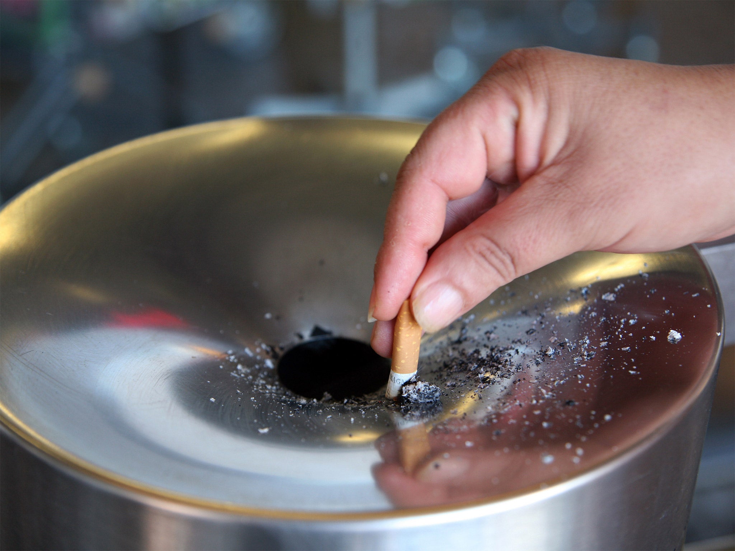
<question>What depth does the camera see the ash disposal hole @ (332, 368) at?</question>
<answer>316 mm.</answer>
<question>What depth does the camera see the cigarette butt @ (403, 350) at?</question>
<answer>281 mm.</answer>
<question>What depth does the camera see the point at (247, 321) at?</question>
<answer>325 mm.</answer>
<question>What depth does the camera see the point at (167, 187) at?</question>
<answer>340 mm.</answer>
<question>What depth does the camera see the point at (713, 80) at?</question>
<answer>277 mm.</answer>
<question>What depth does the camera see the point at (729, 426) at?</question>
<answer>387 mm.</answer>
